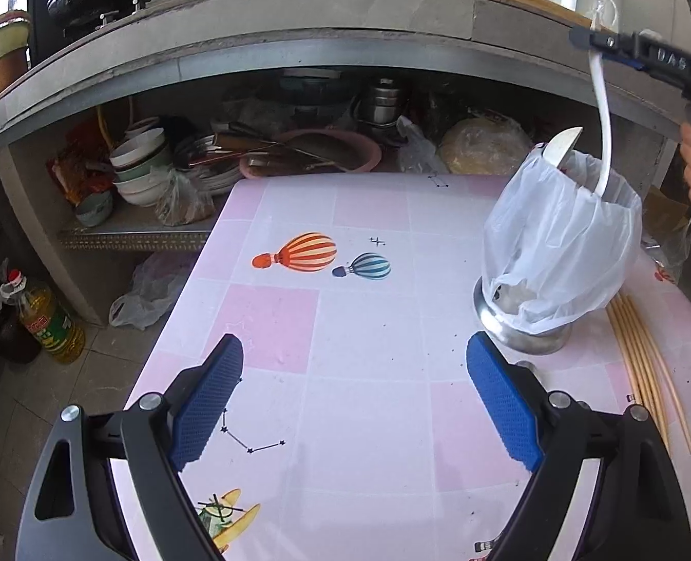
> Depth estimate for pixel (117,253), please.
85.7 centimeters
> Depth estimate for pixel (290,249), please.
36.0 centimeters
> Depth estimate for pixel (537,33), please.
23.2 centimeters
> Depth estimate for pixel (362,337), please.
28.2 centimeters
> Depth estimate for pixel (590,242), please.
15.8 centimeters
